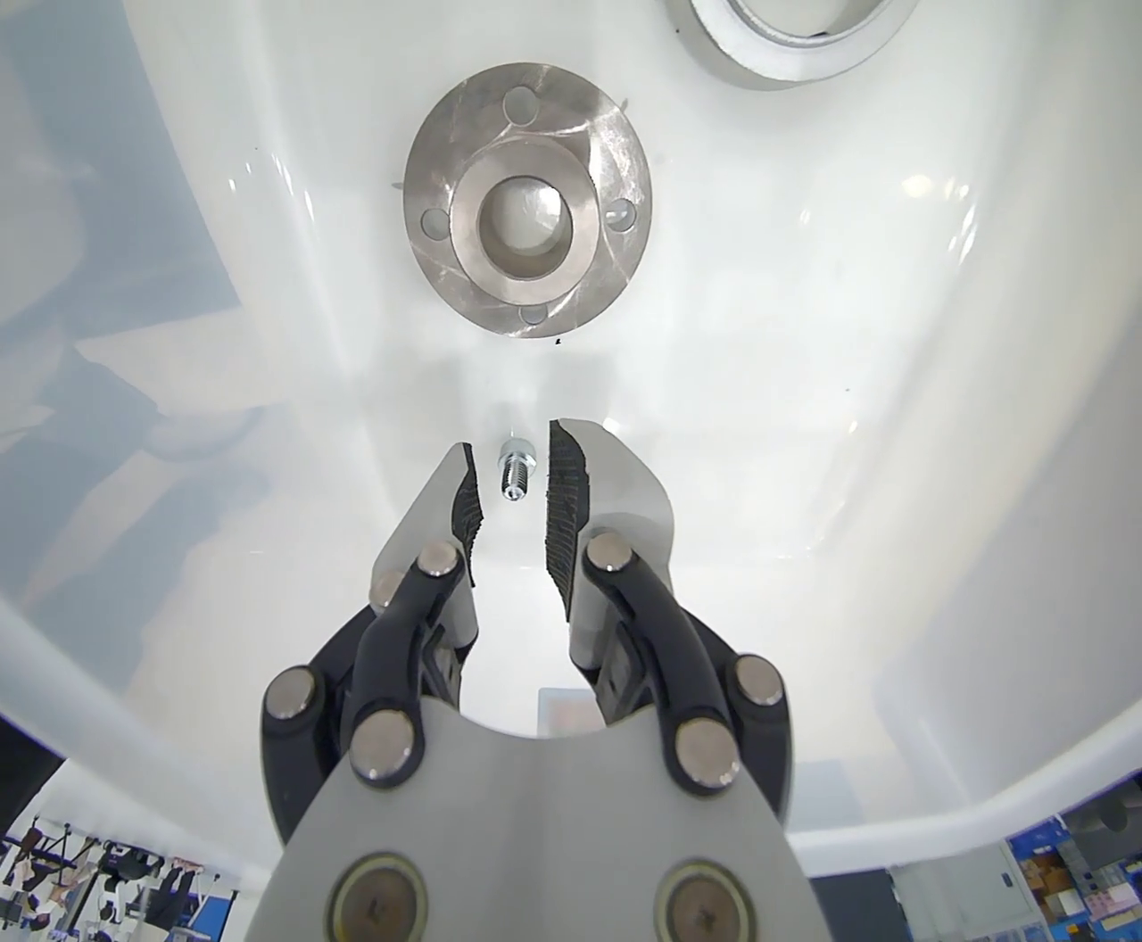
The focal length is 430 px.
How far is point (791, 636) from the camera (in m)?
0.22
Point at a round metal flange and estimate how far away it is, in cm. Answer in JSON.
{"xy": [597, 285], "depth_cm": 10.3}
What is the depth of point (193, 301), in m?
0.11
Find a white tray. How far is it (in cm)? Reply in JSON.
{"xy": [892, 444], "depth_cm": 14.3}
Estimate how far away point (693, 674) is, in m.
0.07
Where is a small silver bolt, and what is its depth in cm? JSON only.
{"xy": [517, 473], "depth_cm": 13.5}
